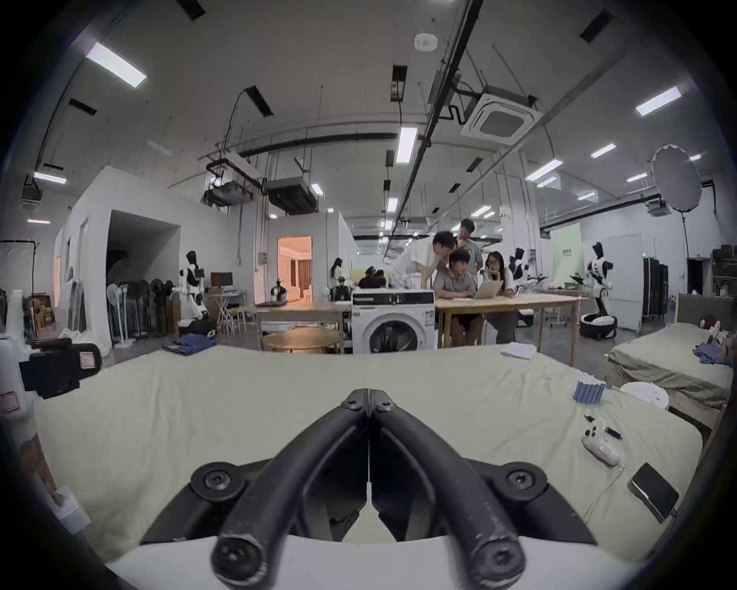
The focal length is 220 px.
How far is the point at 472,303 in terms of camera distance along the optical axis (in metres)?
1.59

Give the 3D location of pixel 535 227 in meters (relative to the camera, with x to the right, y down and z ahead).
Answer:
(5.114, -2.073, 5.219)

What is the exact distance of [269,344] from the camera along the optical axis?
165.2 cm

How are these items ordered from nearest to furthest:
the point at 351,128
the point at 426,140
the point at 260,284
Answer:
the point at 426,140 < the point at 351,128 < the point at 260,284

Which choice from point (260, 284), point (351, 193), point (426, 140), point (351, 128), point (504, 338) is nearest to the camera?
point (504, 338)

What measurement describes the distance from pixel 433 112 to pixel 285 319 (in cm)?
371.2

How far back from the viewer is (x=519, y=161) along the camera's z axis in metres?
5.12

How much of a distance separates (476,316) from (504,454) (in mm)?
2005

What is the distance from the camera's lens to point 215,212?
4.73 m

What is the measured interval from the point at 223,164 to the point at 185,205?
4.690 feet

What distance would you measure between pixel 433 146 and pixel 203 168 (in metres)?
6.84

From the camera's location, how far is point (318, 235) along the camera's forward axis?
20.730 feet

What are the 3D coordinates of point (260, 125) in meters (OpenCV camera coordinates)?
(-2.633, -4.145, 3.824)

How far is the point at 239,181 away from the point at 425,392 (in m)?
6.72

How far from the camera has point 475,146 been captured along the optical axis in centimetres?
527.6

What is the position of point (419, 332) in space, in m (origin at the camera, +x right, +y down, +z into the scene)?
(0.359, 0.265, 1.501)

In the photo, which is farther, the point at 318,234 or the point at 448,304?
the point at 318,234

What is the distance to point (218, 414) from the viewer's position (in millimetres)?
432

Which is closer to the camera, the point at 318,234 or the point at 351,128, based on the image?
the point at 351,128

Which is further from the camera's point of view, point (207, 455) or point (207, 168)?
point (207, 168)

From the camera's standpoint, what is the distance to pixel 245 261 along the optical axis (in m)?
5.60

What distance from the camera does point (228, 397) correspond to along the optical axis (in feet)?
1.75

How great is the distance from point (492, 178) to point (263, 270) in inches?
314.71
